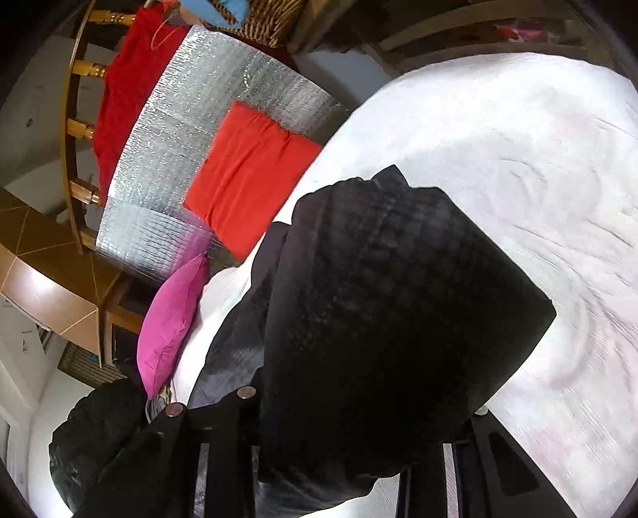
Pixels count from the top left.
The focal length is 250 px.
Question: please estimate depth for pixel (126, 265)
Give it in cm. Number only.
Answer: 78.1

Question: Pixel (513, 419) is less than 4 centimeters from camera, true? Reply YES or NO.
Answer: NO

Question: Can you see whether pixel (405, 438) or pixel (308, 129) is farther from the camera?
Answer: pixel (308, 129)

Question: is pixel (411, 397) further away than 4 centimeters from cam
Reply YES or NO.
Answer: YES

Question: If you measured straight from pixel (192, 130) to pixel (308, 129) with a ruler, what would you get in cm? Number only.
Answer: 38.4

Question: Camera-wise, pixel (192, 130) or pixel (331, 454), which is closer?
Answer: pixel (331, 454)

